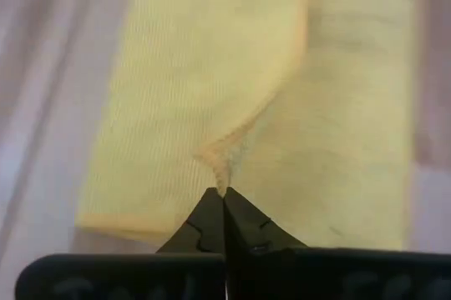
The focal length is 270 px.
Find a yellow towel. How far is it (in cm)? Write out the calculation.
Location: (218, 121)
Edge pixels: (102, 116), (410, 124)
Apparent size = sqrt((410 - 102)^2 + (124 - 116)^2) = 308 px
True size: about 17.3 cm
Depth = focal length * true size / apparent size = 270 * 17.3 / 308 = 15.2 cm
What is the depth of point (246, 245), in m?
0.07
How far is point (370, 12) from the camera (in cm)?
16.9
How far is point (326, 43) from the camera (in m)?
0.16
